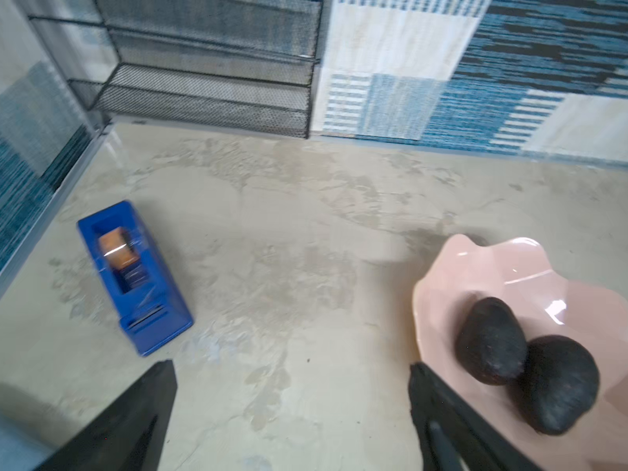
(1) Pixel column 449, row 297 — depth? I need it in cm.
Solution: 34.5 cm
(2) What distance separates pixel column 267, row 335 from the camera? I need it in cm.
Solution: 30.6 cm
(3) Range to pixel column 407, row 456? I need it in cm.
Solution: 27.0 cm
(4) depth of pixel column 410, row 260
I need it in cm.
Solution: 39.1 cm
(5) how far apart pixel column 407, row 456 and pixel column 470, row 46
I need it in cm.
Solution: 52.9 cm
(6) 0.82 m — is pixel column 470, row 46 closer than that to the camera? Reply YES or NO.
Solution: YES
